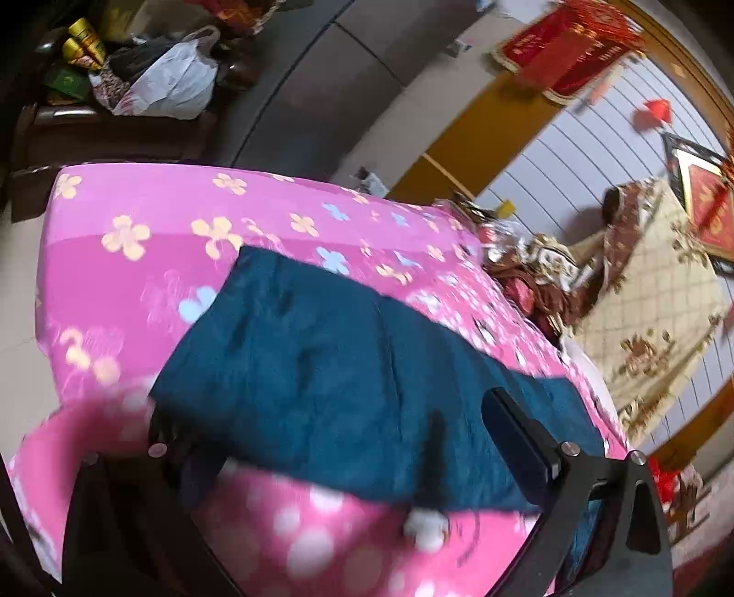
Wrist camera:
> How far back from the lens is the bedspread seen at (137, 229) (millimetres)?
about 125 millimetres
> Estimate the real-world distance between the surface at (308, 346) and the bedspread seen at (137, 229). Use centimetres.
about 13.0 centimetres
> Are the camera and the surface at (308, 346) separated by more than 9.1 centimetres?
yes
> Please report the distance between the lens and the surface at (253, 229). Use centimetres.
about 20.4 centimetres
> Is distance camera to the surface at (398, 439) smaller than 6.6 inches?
yes
